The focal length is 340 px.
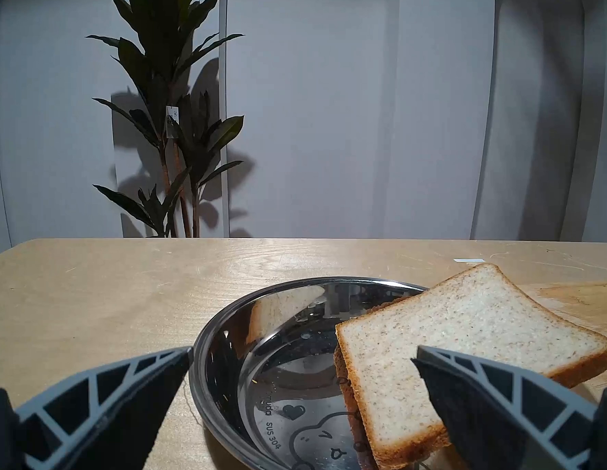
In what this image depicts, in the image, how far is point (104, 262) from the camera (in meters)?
0.405

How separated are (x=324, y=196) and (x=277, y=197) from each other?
0.250m

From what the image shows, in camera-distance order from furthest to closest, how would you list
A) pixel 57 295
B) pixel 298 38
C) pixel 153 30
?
pixel 298 38 → pixel 153 30 → pixel 57 295

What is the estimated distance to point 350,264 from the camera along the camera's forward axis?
421mm

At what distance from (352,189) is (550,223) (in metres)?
1.337

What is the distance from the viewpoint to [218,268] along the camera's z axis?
39.3 centimetres

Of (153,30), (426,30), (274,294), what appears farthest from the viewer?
(426,30)

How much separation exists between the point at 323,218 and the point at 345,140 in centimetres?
42.7

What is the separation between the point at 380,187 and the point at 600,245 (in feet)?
4.014

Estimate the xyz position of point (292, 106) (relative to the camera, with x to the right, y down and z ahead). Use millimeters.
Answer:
(-58, -650, 1695)

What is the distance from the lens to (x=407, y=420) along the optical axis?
14.9cm

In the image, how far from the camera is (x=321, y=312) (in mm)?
257

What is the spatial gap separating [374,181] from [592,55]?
1.551 m

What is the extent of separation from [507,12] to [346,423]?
227.7 centimetres

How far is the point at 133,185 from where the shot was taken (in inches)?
60.38

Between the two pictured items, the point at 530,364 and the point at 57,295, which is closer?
the point at 530,364

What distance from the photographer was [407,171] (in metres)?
1.637

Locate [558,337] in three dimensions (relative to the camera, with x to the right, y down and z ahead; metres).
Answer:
(0.133, 0.052, 0.154)

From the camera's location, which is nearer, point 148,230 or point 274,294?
point 274,294

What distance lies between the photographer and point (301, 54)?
1.636m

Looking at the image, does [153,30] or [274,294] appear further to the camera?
[153,30]

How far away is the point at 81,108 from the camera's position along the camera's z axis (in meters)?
1.588

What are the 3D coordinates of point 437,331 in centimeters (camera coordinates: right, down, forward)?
(8.4, 6.0, 20.2)
